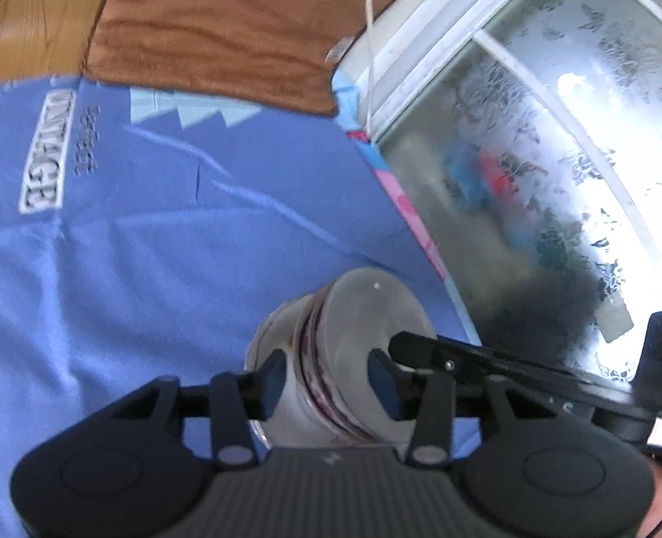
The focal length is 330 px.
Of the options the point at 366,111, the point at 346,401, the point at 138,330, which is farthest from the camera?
the point at 366,111

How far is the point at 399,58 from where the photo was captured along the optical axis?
476mm

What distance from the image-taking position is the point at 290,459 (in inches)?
2.20

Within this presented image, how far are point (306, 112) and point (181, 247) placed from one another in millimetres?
291

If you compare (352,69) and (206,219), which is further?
(352,69)

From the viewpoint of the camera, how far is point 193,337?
0.588 feet

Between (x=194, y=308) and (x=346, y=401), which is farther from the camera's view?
(x=194, y=308)

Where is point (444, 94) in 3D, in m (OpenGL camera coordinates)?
(0.192, 0.298, -0.477)

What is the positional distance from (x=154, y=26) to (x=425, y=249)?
1.419 feet

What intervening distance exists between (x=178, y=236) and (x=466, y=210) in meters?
0.440

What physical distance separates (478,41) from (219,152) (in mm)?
453

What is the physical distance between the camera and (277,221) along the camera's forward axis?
263 millimetres

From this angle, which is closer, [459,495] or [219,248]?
[459,495]

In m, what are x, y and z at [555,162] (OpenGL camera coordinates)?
(0.312, 0.151, -0.361)

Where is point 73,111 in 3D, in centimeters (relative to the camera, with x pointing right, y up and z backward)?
(-24.1, 15.0, -20.9)

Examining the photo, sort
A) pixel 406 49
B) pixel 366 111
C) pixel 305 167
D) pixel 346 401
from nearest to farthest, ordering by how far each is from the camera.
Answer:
pixel 346 401, pixel 305 167, pixel 406 49, pixel 366 111

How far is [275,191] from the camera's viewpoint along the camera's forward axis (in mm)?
282

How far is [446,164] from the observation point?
1.667ft

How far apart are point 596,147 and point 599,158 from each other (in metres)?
0.016

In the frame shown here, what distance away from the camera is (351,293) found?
0.156 m

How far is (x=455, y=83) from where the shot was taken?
0.456m

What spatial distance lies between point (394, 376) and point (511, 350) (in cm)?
44.7

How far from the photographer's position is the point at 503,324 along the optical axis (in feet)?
1.521
